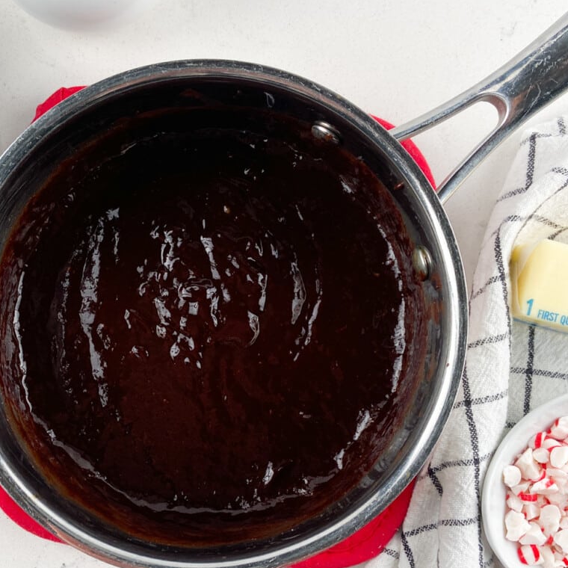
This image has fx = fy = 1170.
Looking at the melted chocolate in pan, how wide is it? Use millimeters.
158

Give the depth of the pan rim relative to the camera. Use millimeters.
423

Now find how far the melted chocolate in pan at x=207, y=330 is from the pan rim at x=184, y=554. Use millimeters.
82

